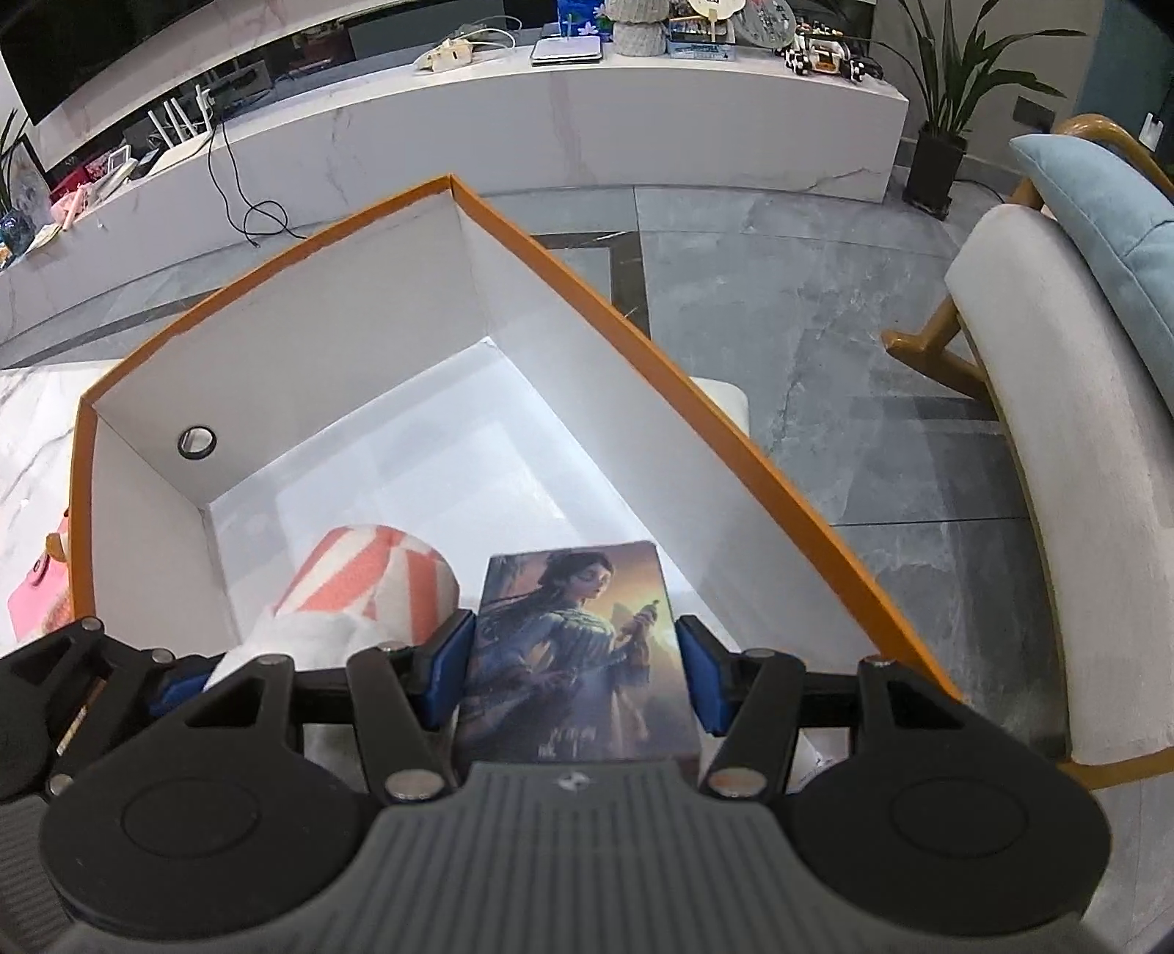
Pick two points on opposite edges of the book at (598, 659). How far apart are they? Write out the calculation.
Real size ≈ 4.7 cm
Endpoints: (469, 658), (681, 660)
Size in pixels = √((681 - 469)² + (660 - 658)²) = 212 px
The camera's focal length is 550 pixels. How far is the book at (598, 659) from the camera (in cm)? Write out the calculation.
Distance = focal length · real size / size in pixels = 550 · 4.7 / 212 = 12.2 cm
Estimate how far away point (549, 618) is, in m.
0.123
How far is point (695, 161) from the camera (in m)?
1.039
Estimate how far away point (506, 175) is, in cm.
108.8
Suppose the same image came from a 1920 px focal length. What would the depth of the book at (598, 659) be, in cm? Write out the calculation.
Distance = focal length · real size / size in pixels = 1920 · 4.7 / 212 = 42.6 cm
